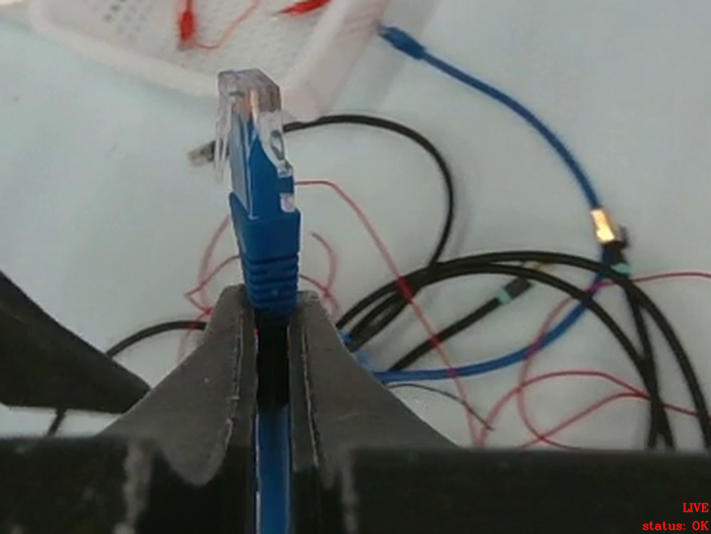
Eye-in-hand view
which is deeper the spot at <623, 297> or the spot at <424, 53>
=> Probably the spot at <424, 53>.
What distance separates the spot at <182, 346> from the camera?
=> Close to 524 mm.
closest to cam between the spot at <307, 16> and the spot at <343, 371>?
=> The spot at <343, 371> is the nearer one.
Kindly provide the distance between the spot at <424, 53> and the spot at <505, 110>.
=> Close to 74 mm.
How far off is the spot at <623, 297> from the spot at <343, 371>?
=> My estimate is 378 mm.
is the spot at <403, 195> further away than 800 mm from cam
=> no
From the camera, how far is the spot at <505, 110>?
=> 509 mm or so.
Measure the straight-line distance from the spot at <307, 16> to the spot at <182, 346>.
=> About 272 mm, straight-line.
